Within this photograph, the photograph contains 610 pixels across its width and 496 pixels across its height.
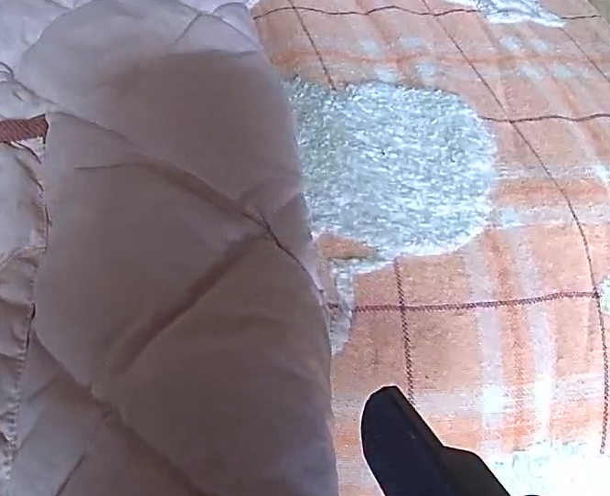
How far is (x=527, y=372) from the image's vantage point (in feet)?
0.58

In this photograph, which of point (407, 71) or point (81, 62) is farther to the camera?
point (407, 71)

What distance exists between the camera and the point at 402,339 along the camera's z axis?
0.591 ft

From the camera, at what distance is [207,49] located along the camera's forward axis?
0.673 ft

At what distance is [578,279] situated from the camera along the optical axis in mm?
191

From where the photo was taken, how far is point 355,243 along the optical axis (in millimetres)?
197

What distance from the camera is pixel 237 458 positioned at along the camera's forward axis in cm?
11.5

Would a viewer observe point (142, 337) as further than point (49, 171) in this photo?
No

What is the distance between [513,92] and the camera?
0.784ft

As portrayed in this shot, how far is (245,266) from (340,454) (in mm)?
63

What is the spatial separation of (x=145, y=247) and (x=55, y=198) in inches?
1.84

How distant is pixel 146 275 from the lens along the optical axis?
152 millimetres

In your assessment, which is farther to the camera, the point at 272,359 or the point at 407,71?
the point at 407,71

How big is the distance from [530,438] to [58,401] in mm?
148

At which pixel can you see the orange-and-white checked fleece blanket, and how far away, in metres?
[506, 221], 0.201 metres

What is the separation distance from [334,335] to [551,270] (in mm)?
84

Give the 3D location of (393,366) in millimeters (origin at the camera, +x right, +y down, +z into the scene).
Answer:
(29, 37, 176)

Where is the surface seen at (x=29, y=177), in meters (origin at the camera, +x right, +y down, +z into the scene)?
(-0.098, -0.026, 0.184)
